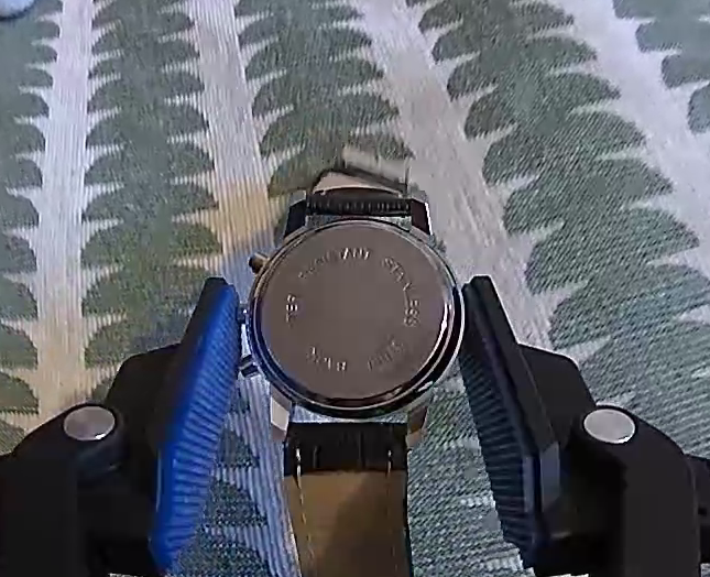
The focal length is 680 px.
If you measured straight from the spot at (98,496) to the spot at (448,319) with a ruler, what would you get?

Straight line: 6 centimetres.

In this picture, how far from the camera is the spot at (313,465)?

Around 11 centimetres.

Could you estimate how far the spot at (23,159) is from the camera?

It's 22 centimetres away.

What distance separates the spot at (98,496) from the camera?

That's 7 centimetres.

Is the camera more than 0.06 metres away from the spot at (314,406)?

Yes

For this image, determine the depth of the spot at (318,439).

Close to 11 centimetres.

